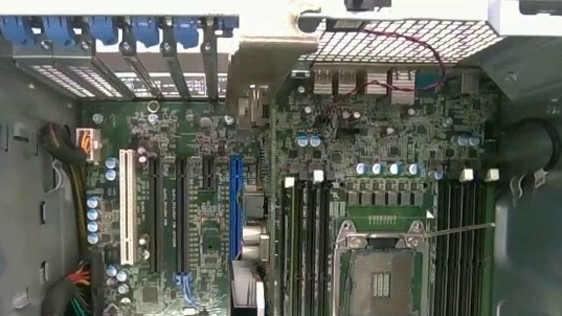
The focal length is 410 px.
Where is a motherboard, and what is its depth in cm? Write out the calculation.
Pixel: (358, 199)
Endpoints: (102, 281), (491, 245)
Span in pixels = √((491 - 102)² + (281 - 245)²) = 391 px
True span ≈ 30.9 cm
Distance = focal length × true span / span in pixels = 410 × 30.9 / 391 = 32.4 cm
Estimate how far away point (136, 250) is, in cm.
31.5
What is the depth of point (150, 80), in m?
0.257
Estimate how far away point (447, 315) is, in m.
0.326
